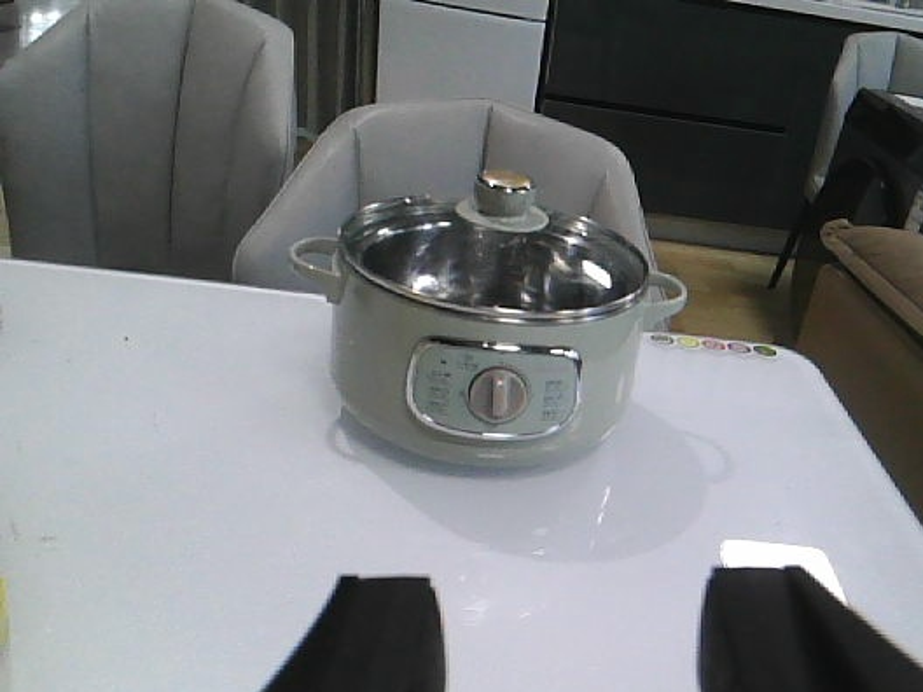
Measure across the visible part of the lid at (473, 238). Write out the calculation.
Physical size ≈ 22.8 cm
Edge pixels: (363, 209), (643, 284)
Apparent size = √((643 − 363)² + (284 − 209)²) = 290 px
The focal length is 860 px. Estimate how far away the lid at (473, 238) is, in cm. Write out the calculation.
Distance from the camera = focal length × physical size / apparent size = 860 × 22.8 / 290 = 67.6 cm
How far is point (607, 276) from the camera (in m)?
0.66
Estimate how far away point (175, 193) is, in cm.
145.5
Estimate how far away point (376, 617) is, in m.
0.10
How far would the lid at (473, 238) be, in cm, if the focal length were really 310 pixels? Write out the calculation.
Distance from the camera = focal length × physical size / apparent size = 310 × 22.8 / 290 = 24.4 cm
